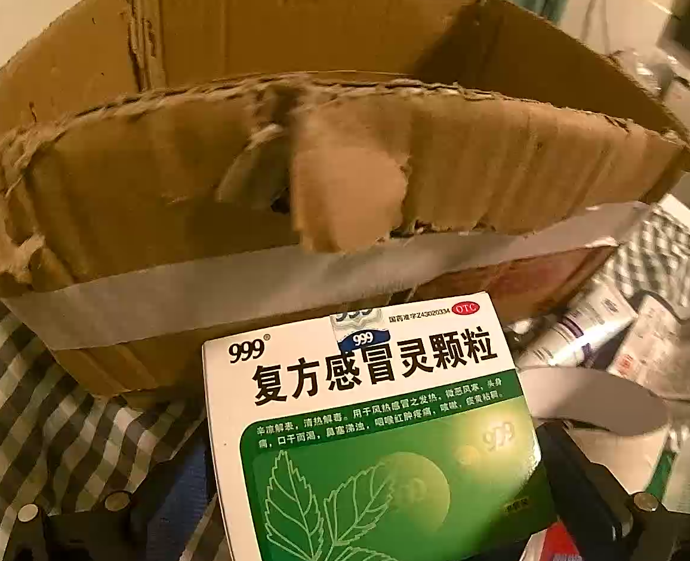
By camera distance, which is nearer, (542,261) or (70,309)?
(70,309)

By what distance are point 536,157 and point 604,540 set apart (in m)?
0.086

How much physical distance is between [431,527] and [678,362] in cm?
18.3

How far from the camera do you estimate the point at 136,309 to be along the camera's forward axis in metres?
0.079

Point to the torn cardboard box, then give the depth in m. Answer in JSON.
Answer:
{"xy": [299, 168], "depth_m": 0.050}

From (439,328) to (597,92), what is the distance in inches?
6.78

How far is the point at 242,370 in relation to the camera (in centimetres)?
9.5

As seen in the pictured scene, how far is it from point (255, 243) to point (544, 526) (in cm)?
10.3

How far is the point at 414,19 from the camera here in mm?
227

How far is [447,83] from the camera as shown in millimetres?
281

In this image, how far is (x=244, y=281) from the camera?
0.083m

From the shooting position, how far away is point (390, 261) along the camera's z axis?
9.6 cm

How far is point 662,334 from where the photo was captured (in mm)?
172

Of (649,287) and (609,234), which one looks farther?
(649,287)

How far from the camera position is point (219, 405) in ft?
0.296

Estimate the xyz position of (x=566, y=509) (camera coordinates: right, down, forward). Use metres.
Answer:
(0.057, 0.058, 0.068)

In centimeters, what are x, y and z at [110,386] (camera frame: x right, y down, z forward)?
(-8.7, 3.5, 11.0)
